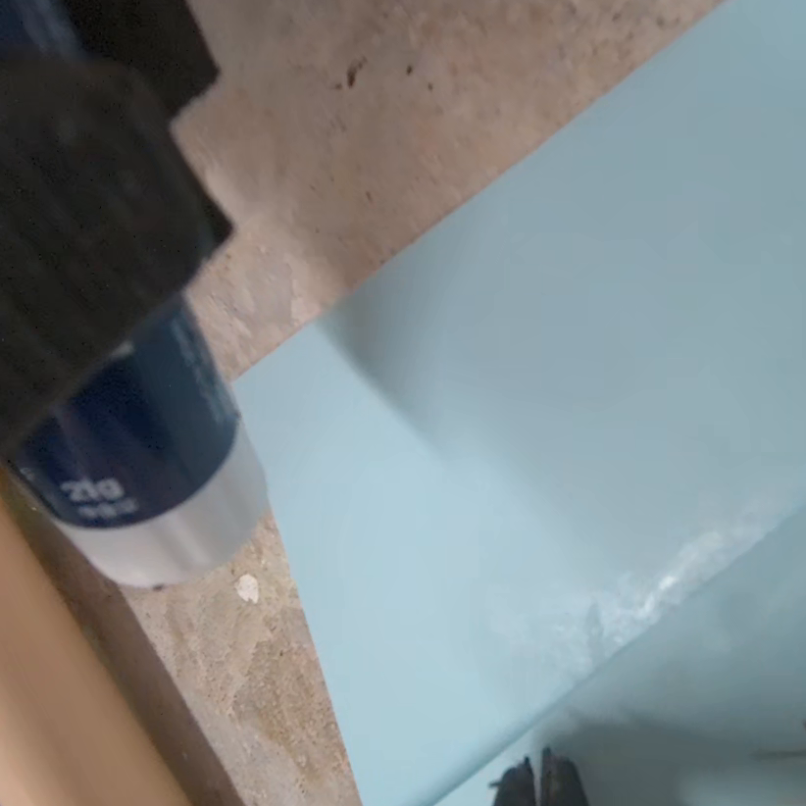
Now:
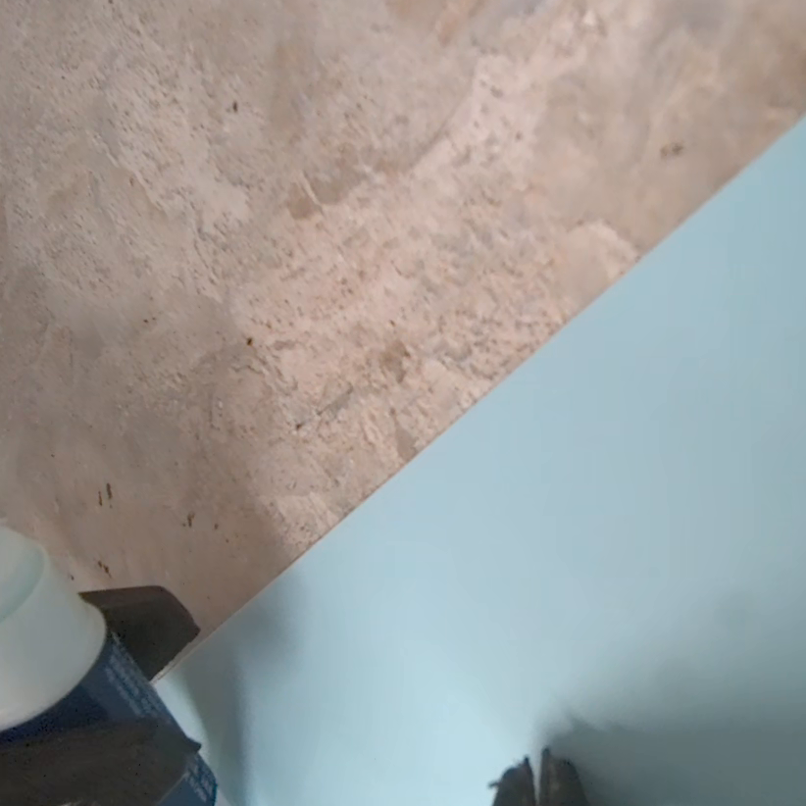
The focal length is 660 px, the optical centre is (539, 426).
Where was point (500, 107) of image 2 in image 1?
out of view
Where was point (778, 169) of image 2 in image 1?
out of view
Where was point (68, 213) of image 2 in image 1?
out of view
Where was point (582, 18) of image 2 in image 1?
out of view
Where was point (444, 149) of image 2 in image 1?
out of view
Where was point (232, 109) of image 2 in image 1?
out of view
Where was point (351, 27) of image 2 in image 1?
out of view
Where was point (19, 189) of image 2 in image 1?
out of view
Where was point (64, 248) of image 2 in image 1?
out of view
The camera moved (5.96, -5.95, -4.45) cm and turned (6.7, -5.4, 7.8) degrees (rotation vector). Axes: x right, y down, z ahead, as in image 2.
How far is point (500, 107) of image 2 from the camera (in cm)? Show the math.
Same point in image 1: out of view, so can't triangulate
Depth ≈ 8.9 cm
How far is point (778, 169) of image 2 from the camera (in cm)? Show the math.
Same point in image 1: out of view, so can't triangulate
Depth ≈ 6.8 cm
